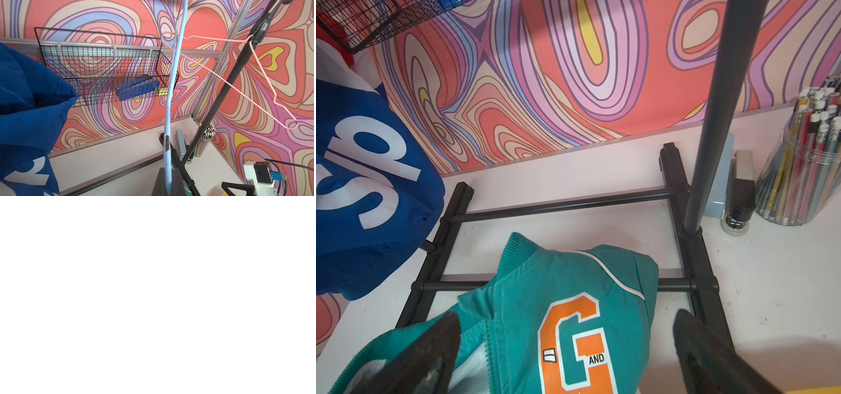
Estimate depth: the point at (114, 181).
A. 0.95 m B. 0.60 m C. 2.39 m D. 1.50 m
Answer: B
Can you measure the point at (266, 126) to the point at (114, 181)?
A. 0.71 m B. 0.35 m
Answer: A
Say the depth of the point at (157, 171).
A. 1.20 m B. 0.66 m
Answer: B
